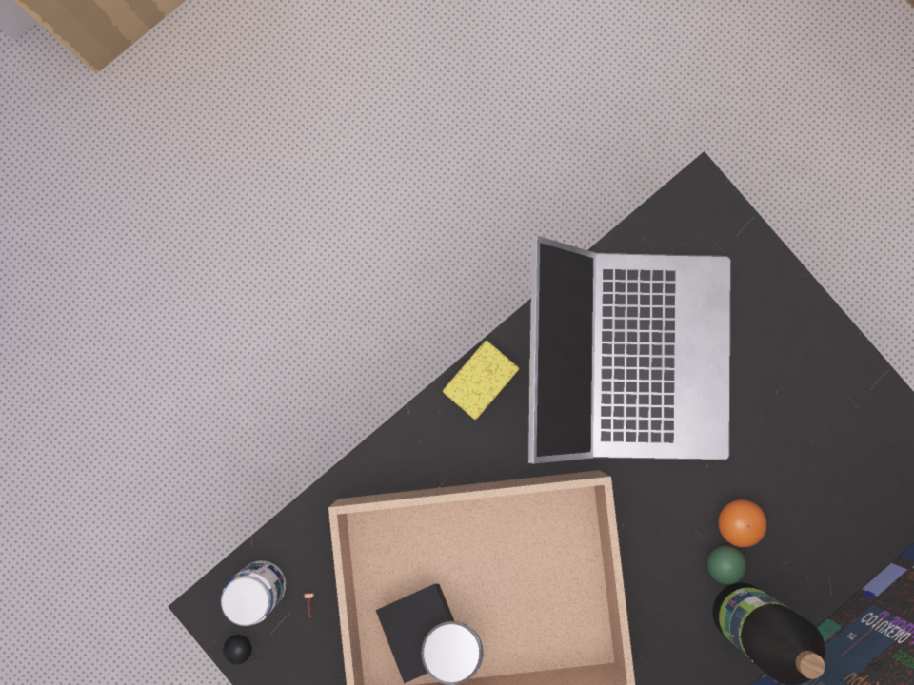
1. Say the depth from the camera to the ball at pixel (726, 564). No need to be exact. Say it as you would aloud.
One hundred fifty-one centimetres
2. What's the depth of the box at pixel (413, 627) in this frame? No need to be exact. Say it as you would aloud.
One hundred forty-nine centimetres
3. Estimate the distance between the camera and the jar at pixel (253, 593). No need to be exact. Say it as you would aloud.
One hundred forty-three centimetres
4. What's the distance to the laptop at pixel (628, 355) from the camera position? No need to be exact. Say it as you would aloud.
One hundred fifty-seven centimetres
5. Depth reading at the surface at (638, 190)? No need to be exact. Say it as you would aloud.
Two hundred twenty-five centimetres
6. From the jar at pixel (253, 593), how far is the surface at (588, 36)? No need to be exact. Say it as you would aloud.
One hundred forty-four centimetres
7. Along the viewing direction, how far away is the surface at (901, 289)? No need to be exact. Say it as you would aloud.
Two hundred twenty-four centimetres
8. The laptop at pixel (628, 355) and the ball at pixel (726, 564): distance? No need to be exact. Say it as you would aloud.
Thirty-four centimetres
